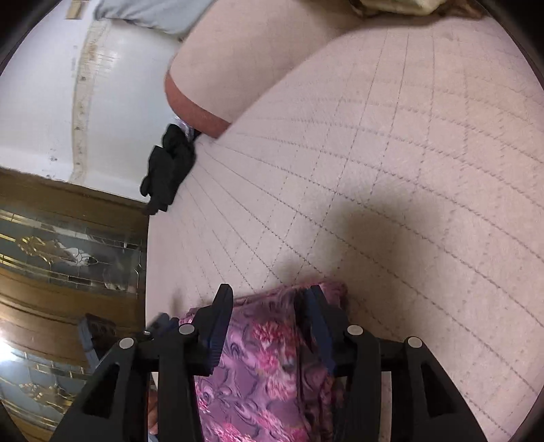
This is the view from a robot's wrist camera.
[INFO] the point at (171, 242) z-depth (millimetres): 497
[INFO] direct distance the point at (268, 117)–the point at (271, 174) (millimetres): 123
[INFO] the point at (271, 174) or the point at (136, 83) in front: point at (271, 174)
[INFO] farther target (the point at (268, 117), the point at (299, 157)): point at (268, 117)
